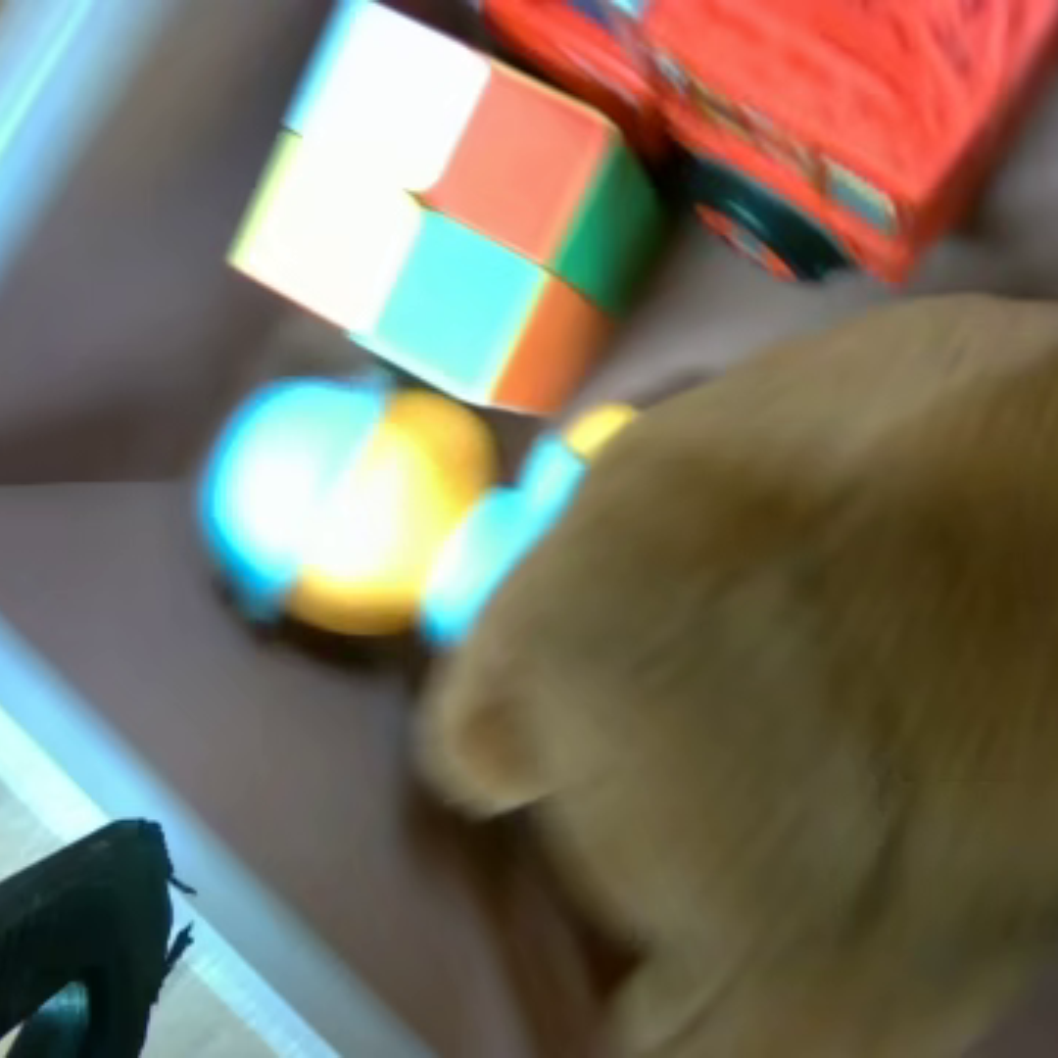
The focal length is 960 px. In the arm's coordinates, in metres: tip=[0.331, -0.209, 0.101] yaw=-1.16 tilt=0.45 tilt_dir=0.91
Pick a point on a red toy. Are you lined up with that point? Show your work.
Red toy: at (830, 104)
Going straight down, the gripper lands at: (625, 868)
Error right in the picture ≈ 0.017 m
Error up in the picture ≈ 0.089 m
Picture right, in the arm's axes = (cos(yaw), sin(yaw)) = (cos(-1.16), sin(-1.16)) = (0.399, -0.917)
Picture up, in the arm's axes = (-sin(yaw), cos(yaw)) = (0.917, 0.399)
Move = error right × picture right + error up × picture up = 0.017 × (0.399, -0.917) + 0.089 × (0.917, 0.399) = (0.088, 0.020) m
New position = tip + move = (0.331, -0.209) + (0.088, 0.020) = (0.419, -0.189) m
Length of the move = √(0.088² + 0.020²) = 0.090 m
Lined up (within 0.02 m)? 0.090 ≥ 0.02, so no
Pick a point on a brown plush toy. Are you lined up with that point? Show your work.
Brown plush toy: at (839, 680)
Going straight down, the gripper lands at: (625, 868)
Error right in the picture ≈ 0.020 m
Error up in the picture ≈ 0.021 m
Picture right, in the arm's axes = (cos(yaw), sin(yaw)) = (cos(-1.16), sin(-1.16)) = (0.399, -0.917)
Picture up, in the arm's axes = (-sin(yaw), cos(yaw)) = (0.917, 0.399)
Move = error right × picture right + error up × picture up = 0.020 × (0.399, -0.917) + 0.021 × (0.917, 0.399) = (0.027, -0.010) m
New position = tip + move = (0.331, -0.209) + (0.027, -0.010) = (0.358, -0.219) m
Length of the move = √(0.027² + (-0.010)²) = 0.029 m
Lined up (within 0.02 m)? 0.029 ≥ 0.02, so no
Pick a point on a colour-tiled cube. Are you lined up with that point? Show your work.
Colour-tiled cube: at (451, 224)
Going straight down, the gripper lands at: (625, 868)
Error right in the picture ≈ -0.044 m
Error up in the picture ≈ 0.080 m
Picture right, in the arm's axes = (cos(yaw), sin(yaw)) = (cos(-1.16), sin(-1.16)) = (0.399, -0.917)
Picture up, in the arm's axes = (-sin(yaw), cos(yaw)) = (0.917, 0.399)
Move = error right × picture right + error up × picture up = -0.044 × (0.399, -0.917) + 0.080 × (0.917, 0.399) = (0.056, 0.072) m
New position = tip + move = (0.331, -0.209) + (0.056, 0.072) = (0.387, -0.137) m
Length of the move = √(0.056² + 0.072²) = 0.091 m
Lined up (within 0.02 m)? 0.091 ≥ 0.02, so no
